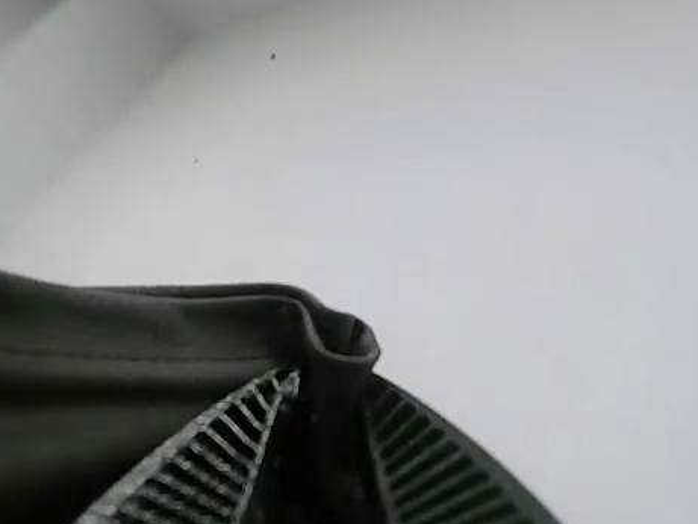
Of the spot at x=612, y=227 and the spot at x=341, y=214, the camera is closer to the spot at x=612, y=227.
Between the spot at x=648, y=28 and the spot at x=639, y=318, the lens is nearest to the spot at x=639, y=318.
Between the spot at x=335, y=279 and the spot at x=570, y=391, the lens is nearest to the spot at x=570, y=391.
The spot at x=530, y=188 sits 0.440 m from the camera.
